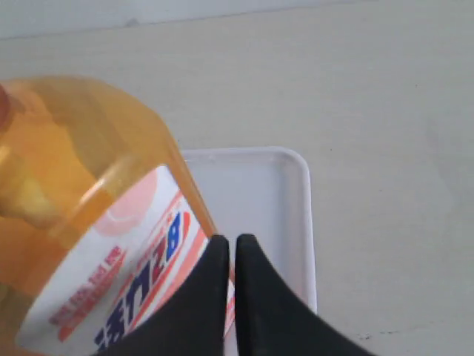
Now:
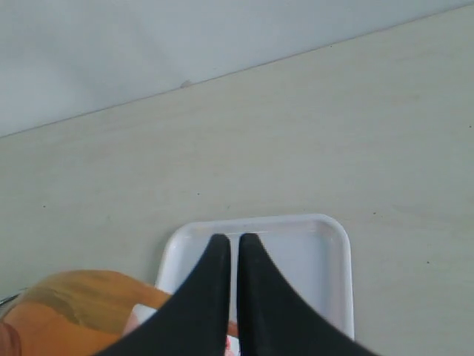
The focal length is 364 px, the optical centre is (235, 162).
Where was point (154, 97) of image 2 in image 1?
[90, 33]
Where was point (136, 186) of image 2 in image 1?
hidden
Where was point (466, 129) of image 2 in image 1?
[413, 90]
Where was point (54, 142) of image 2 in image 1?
out of view
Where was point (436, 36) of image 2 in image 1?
[386, 16]
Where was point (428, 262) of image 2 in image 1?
[380, 195]
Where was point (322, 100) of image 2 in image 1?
[281, 55]
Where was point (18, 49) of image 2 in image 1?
out of view
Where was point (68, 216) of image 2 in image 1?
out of view
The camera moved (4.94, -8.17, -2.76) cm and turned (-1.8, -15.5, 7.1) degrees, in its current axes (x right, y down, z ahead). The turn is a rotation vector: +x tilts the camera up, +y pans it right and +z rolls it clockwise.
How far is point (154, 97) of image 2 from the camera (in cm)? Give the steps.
In image 1: (90, 33)
Lens distortion: small
With the camera's turn undone = (90, 33) rotated by (1.8, 15.5, -7.1) degrees = (180, 42)
Shift in y = 42 − 97 = -55 px
Pixels from centre = 42 − 162 = -120 px
Depth = (focal length × move down − pixels from centre × move ahead) / shift = (364 × (-8.17) − (-120) × (-2.76)) / (-55) = (-2973.88 − 331.2) / (-55) = -3305.08 / (-55) = 60.1 cm
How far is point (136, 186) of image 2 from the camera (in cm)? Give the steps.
In image 1: hidden, so can't triangulate
Depth ≈ 50.0 cm
